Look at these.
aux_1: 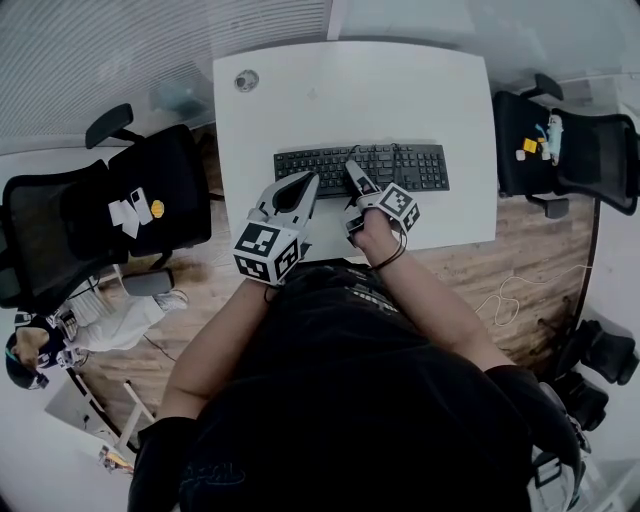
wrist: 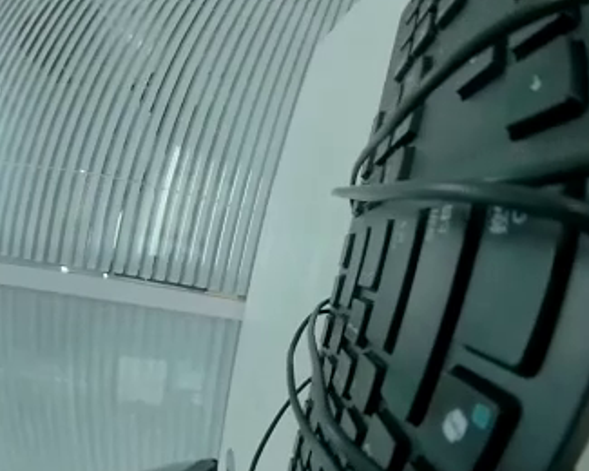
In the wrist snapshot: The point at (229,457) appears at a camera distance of 320mm.
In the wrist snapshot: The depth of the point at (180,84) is 436mm.
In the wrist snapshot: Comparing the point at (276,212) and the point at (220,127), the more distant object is the point at (220,127).
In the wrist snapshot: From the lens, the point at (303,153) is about 339mm away.
